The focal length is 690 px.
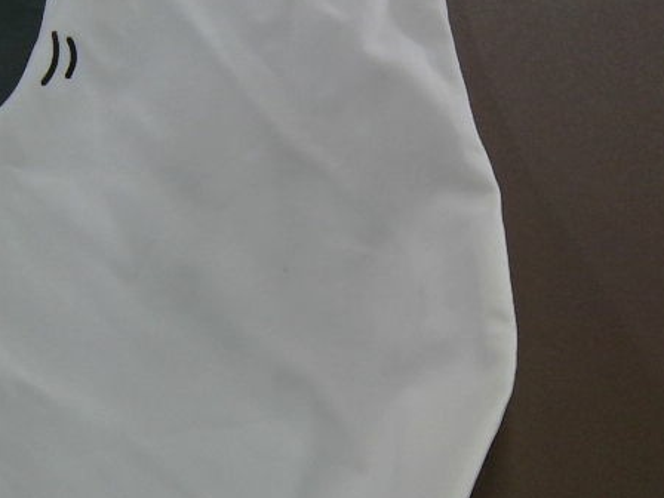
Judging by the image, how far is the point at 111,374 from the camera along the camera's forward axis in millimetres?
261

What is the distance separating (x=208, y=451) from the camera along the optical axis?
0.804 feet

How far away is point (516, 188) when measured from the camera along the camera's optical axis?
234mm

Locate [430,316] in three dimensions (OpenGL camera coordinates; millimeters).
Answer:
(33, -23, -231)

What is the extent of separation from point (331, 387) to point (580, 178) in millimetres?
111

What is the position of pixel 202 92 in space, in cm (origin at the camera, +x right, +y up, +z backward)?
(-5.0, 6.1, -27.1)

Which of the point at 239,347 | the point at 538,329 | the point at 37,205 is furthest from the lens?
the point at 37,205

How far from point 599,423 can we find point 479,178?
9.0 cm

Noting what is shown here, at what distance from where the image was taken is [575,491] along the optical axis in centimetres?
21.3

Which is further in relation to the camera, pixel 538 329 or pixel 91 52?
pixel 91 52

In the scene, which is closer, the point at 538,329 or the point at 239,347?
the point at 538,329

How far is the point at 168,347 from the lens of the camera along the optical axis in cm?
25.7

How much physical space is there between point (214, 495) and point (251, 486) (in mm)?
14

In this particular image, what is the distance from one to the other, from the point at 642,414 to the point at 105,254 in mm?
201

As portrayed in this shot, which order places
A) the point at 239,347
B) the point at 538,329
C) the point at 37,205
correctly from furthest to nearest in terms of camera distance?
the point at 37,205 → the point at 239,347 → the point at 538,329

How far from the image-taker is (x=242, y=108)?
0.871 ft

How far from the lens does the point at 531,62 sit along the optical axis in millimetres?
241

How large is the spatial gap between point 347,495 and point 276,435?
0.117 feet

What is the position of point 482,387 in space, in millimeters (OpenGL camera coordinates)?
(48, -44, -217)

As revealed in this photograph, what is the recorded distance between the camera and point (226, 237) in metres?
0.258

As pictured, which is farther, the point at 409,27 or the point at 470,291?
the point at 409,27

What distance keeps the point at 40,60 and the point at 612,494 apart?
0.274 meters

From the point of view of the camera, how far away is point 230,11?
27.4 centimetres
